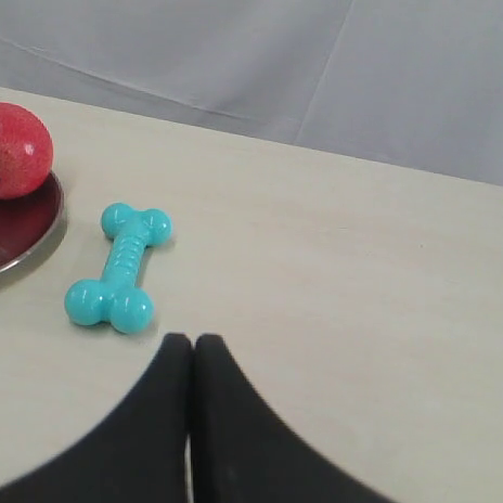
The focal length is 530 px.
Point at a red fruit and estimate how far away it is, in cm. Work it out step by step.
Position in the image: (2, 151)
Edge pixels: (1, 102), (1, 198)
Size in pixels = 198 - 102 = 96 px
Physical size ≈ 7.8 cm
Depth = focal length · physical size / size in pixels = 530 · 7.8 / 96 = 43.1 cm
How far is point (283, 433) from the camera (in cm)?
7.8
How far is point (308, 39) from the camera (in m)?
0.940
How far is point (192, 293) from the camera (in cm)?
40.7
